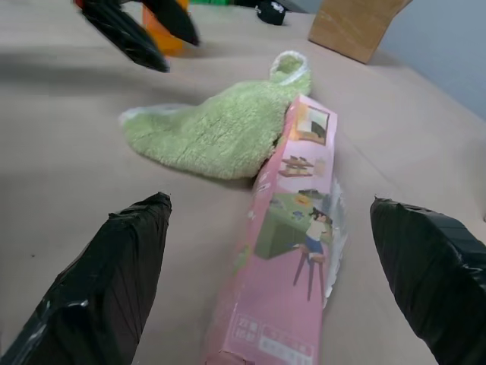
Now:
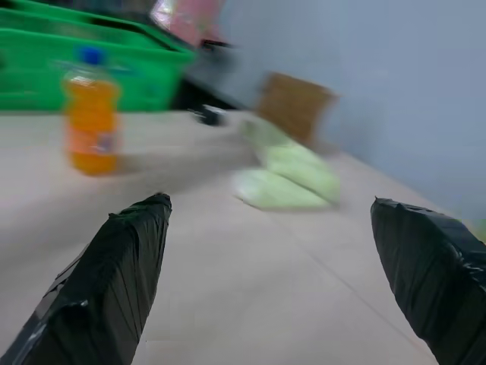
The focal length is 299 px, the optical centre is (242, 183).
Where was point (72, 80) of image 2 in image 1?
out of view
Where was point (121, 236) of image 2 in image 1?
on the gripper
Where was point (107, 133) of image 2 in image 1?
hidden
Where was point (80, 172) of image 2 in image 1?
hidden
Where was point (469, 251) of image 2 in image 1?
on the gripper
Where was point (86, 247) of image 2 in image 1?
on the gripper
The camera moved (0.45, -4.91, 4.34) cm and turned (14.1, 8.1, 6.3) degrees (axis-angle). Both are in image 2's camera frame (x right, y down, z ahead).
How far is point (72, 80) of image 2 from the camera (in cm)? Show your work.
Same point in image 1: out of view, so can't triangulate
Estimated depth ≈ 34.5 cm
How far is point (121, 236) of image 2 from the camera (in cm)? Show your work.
Same point in image 1: it moves with the camera, so can't triangulate
Estimated depth ≈ 6.8 cm
